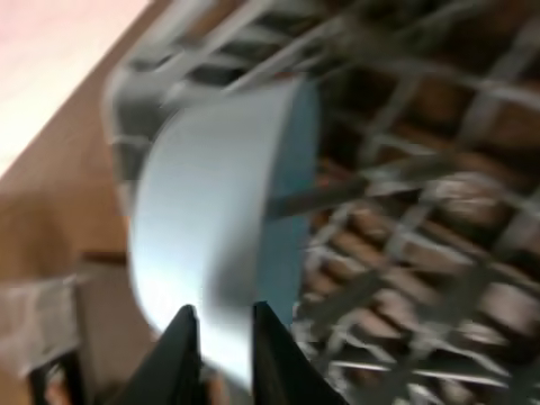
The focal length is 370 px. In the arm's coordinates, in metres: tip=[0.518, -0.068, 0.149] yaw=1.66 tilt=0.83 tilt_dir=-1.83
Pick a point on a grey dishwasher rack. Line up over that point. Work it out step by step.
Grey dishwasher rack: at (423, 225)
Spot straight below the gripper: (411, 236)
Offset right in the image ~ 0.005 m
Offset up in the image ~ 0.007 m
Image right, in the arm's axes = (cos(yaw), sin(yaw)) = (cos(1.66), sin(1.66)) = (-0.089, 0.996)
Image up, in the arm's axes = (-sin(yaw), cos(yaw)) = (-0.996, -0.089)
Move = offset right * image right + offset up * image up = 0.005 * (-0.089, 0.996) + 0.007 * (-0.996, -0.089) = (-0.007, 0.004) m
Target = tip + move = (0.518, -0.068) + (-0.007, 0.004) = (0.511, -0.064) m
Distance to move = sqrt((-0.007)**2 + 0.004**2) = 0.008 m
Lined up before moving (within 0.02 m)? 0.008 < 0.02, so yes
